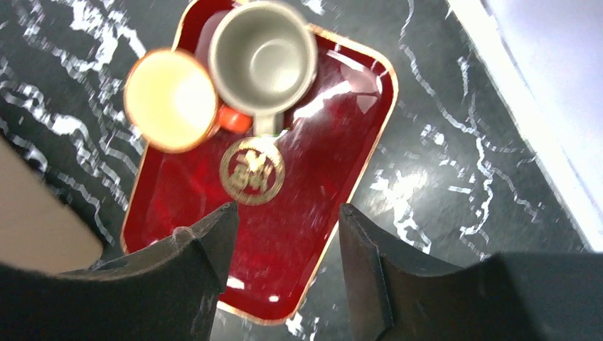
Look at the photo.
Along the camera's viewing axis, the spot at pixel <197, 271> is 92 mm out.
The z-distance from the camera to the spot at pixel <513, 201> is 242 mm.
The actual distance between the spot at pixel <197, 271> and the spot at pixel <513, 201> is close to 249 mm.
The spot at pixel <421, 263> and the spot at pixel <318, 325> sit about 245 mm from each other.
